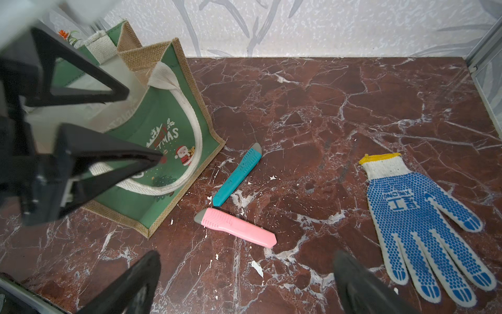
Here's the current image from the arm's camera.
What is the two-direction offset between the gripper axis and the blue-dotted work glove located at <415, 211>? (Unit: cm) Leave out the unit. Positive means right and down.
[28.5, 12.0]

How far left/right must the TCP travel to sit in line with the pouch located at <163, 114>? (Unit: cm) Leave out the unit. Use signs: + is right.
-12.5

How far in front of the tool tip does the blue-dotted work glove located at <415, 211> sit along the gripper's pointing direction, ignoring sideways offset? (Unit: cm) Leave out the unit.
16.7

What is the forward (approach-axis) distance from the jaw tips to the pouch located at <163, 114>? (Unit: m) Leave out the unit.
0.201

